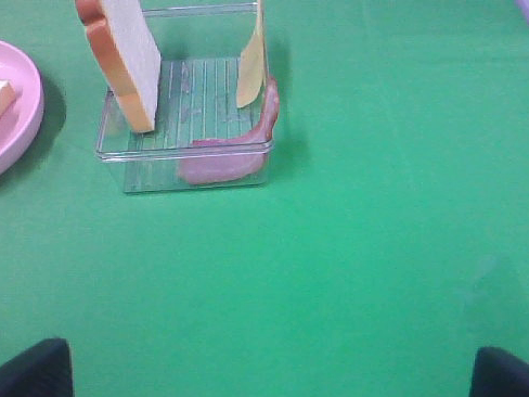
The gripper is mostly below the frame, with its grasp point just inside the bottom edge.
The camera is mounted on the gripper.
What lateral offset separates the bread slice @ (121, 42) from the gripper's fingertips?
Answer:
11.1 cm to the left
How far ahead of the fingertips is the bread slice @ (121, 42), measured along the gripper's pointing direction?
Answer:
34.8 cm
